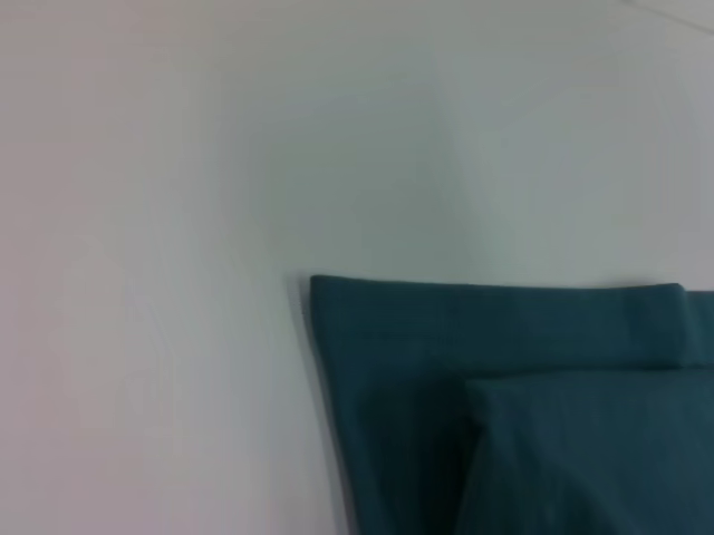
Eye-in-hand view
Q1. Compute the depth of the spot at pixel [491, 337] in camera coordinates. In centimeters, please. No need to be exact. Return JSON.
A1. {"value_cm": 25}

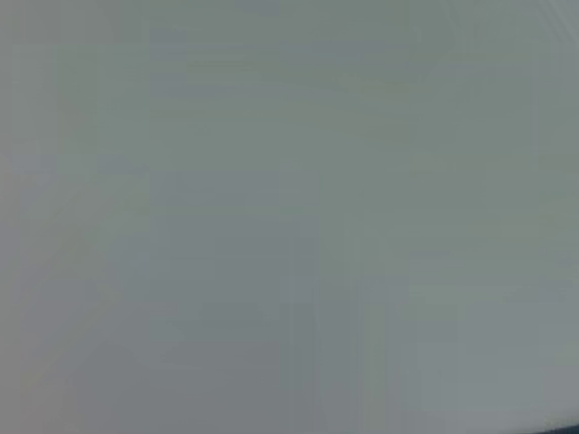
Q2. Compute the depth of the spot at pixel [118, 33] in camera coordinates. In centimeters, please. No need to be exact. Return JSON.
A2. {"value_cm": 34}

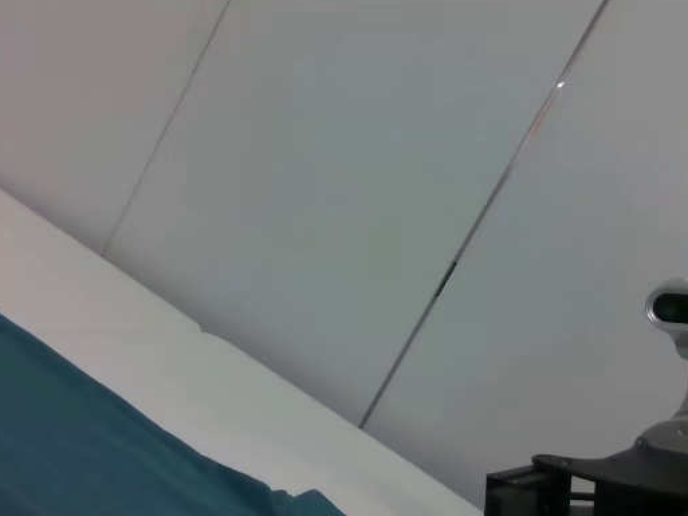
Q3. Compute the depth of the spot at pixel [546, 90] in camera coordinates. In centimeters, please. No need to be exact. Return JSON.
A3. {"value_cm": 86}

